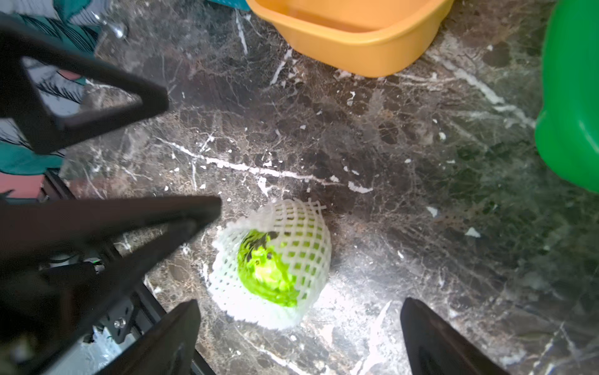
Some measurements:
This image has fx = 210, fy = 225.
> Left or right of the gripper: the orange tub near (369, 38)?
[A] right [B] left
A
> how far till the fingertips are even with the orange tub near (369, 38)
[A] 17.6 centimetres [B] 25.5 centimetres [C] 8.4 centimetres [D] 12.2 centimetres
C
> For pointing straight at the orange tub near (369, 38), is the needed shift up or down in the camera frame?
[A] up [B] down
A
